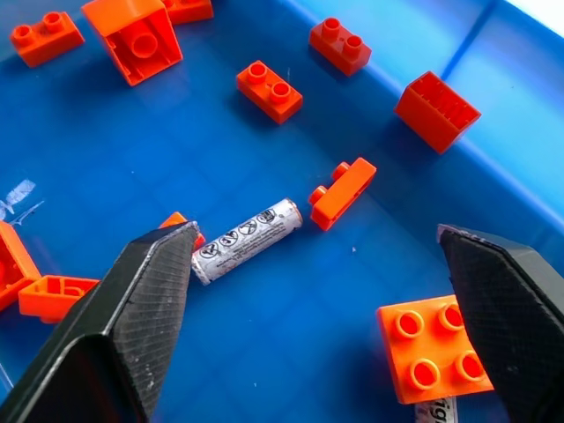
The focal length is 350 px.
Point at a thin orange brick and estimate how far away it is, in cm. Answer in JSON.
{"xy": [343, 193], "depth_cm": 14.1}
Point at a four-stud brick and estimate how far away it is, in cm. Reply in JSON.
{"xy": [427, 350], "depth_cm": 11.2}
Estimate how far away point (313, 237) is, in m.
0.147
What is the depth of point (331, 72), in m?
0.177
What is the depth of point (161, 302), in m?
0.074
